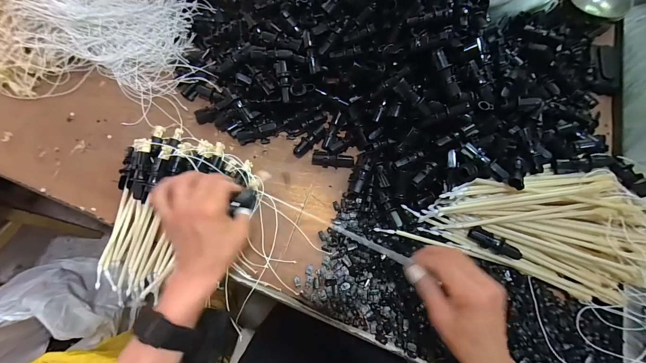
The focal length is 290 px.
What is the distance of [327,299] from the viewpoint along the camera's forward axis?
1.275 ft

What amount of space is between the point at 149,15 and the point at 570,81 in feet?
2.459

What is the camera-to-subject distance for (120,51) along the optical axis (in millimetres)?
516

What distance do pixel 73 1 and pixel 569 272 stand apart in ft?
2.857

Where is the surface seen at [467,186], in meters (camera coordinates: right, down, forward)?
(0.197, 0.007, 0.389)

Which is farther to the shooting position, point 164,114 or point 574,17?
point 574,17

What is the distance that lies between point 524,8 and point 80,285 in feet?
3.497

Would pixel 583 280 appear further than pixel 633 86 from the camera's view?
No

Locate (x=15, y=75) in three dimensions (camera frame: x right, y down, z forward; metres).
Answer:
(-0.518, -0.179, 0.483)

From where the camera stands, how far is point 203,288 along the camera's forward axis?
0.293m

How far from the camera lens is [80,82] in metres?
0.511

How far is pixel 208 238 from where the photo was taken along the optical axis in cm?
30.4

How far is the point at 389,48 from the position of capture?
418 millimetres

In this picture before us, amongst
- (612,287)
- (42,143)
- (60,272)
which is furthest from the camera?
(60,272)

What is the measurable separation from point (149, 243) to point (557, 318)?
21.97 inches

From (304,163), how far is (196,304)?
0.853 ft

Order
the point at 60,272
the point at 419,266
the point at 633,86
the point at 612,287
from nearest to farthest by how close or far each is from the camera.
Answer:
1. the point at 419,266
2. the point at 612,287
3. the point at 633,86
4. the point at 60,272

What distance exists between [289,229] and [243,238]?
0.354ft

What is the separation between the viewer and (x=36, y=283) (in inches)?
23.92

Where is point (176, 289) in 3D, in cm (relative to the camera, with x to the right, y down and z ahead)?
(-14.6, 10.8, 28.5)

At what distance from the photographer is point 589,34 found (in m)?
0.540

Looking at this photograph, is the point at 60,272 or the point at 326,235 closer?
the point at 326,235

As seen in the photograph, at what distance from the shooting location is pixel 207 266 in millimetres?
299
